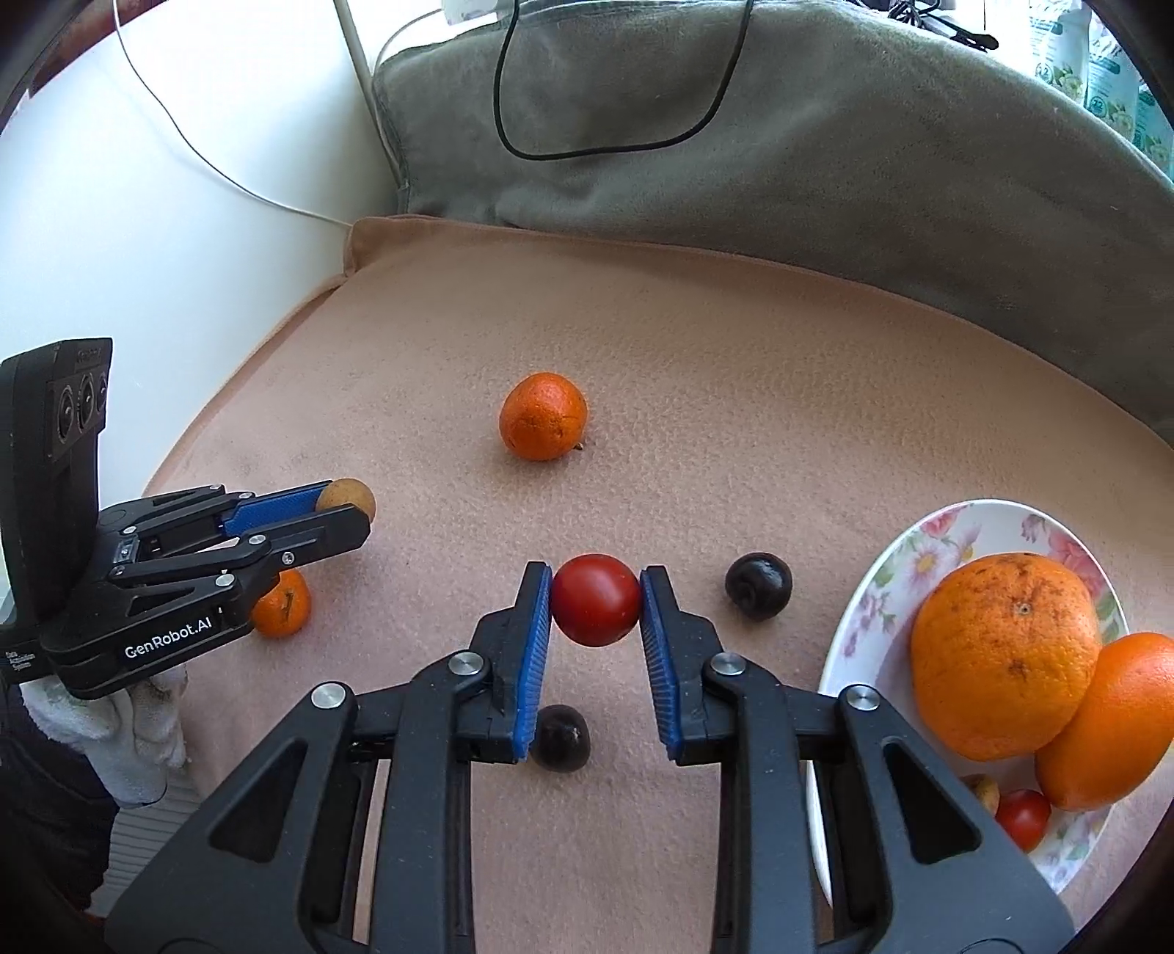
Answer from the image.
Query: Quick check: is the cherry tomato seen at (593, 591) less than 12 mm wide?
Result: no
Query: right or left: where does the floral plate seen at (870, 647) have to go to get to the cherry tomato seen at (593, 591)?
Result: left
